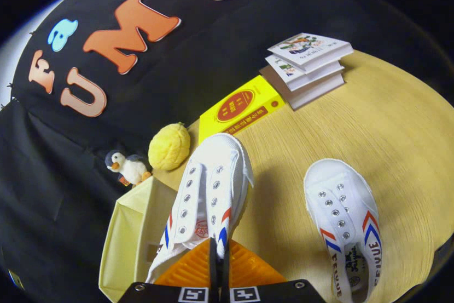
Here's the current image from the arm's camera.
Q1. To be centred horizontally in the shot, must the small penguin toy move to the right or to the left? Format: JSON
A1. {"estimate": "right"}

Q2. Where the small penguin toy located at (128, 166) currently is, that's where the round yellow plush located at (170, 144) should go; what's the move in the camera's left/right, up/down and forward/back directions? In cm, please. Roughly is fine. Use signs: + is right and down and forward. Format: JSON
A2. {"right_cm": -23, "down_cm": 8, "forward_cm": 16}

Q3. Is the 6 centimetres opening of the gripper wide enough for the round yellow plush? Format: JSON
A3. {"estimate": false}

Q4. To put the shoe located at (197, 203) where the small penguin toy is, should it go right or left in the photo? Format: JSON
A4. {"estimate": "left"}

Q5. To get to the small penguin toy, must the yellow book move right or left in the picture? Format: JSON
A5. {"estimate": "left"}

